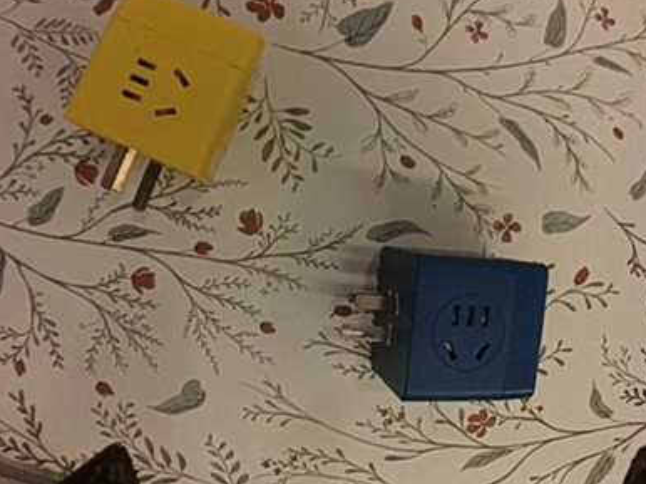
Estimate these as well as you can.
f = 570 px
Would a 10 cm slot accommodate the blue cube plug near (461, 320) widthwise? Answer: Yep
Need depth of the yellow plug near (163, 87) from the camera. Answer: 19.4 cm
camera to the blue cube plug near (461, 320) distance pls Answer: 21.8 cm
